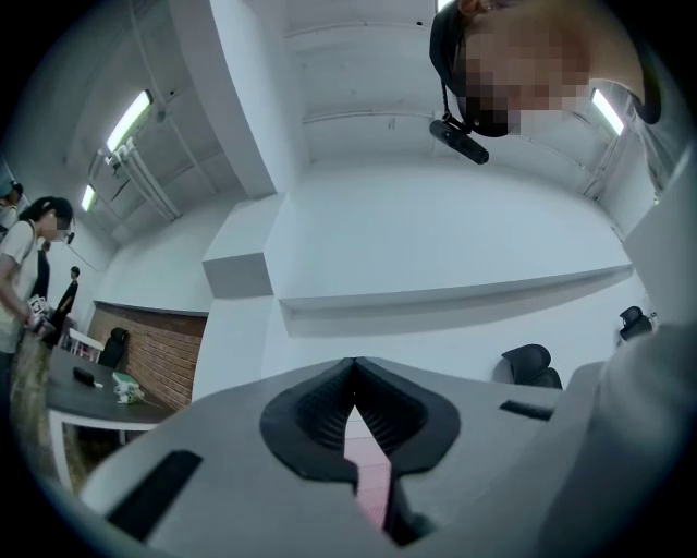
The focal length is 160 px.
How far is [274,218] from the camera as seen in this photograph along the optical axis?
0.807 m

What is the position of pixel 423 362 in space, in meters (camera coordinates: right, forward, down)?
(0.347, 0.679, 0.404)

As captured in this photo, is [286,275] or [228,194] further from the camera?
[228,194]

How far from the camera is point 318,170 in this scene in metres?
1.527

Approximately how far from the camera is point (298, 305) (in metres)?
0.830

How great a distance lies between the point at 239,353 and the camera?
0.603 m

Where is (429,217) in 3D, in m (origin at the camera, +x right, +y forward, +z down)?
(0.511, 0.946, -0.373)

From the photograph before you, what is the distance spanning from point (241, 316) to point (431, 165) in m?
2.038

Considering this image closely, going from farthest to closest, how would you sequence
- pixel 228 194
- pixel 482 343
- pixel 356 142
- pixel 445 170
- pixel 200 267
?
pixel 228 194, pixel 356 142, pixel 445 170, pixel 200 267, pixel 482 343

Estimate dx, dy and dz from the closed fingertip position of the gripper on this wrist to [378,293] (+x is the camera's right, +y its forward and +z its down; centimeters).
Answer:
(12.3, 60.9, 2.4)

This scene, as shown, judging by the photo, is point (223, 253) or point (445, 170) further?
point (445, 170)

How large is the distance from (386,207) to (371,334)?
0.803m

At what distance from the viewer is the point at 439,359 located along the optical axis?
0.673 m

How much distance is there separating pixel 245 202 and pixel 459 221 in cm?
145.1

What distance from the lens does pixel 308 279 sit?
79.9cm

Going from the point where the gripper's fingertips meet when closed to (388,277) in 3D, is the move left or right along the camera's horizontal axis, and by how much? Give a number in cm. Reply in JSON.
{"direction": "right", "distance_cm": 17.5}

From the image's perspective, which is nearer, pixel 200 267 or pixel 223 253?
pixel 223 253

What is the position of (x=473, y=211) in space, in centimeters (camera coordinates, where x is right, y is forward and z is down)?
(87.2, 94.7, -45.2)

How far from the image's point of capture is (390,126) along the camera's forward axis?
133.3 cm

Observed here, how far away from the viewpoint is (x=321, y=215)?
1.072 m

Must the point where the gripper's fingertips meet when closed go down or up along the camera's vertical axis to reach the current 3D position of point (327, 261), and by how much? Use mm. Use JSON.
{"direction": "up", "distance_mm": 133}

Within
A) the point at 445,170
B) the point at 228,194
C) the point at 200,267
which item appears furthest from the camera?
the point at 228,194

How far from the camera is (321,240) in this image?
936 millimetres

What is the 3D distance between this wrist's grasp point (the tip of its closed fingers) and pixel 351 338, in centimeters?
72.4

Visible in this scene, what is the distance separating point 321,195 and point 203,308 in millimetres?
1174

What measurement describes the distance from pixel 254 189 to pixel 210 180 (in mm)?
1660

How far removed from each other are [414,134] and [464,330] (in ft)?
6.316
